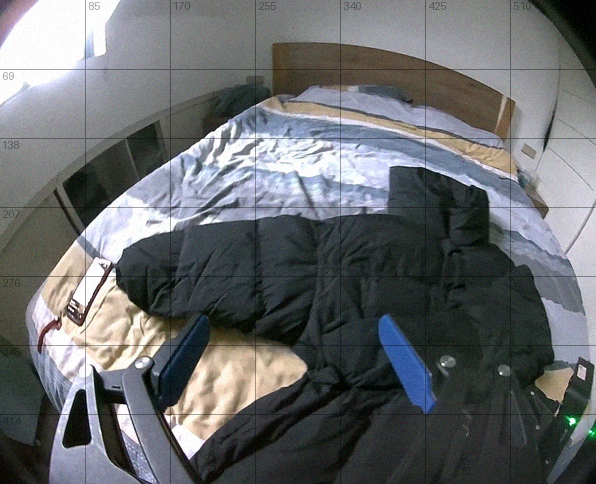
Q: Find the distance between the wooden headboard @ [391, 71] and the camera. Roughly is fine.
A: about 111 centimetres
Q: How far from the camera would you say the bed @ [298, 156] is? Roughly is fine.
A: about 72 centimetres
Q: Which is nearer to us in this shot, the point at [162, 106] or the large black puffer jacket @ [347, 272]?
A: the large black puffer jacket @ [347, 272]
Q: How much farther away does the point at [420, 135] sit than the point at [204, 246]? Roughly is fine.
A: about 66 centimetres
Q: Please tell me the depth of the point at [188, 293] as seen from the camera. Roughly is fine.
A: about 30 centimetres
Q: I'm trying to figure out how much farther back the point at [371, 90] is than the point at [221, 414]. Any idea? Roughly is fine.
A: about 98 centimetres
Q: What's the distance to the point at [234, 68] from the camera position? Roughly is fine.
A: about 140 centimetres
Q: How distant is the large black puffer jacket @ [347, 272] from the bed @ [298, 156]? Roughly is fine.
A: about 52 centimetres
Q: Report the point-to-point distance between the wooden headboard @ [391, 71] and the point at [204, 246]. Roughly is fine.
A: about 166 centimetres
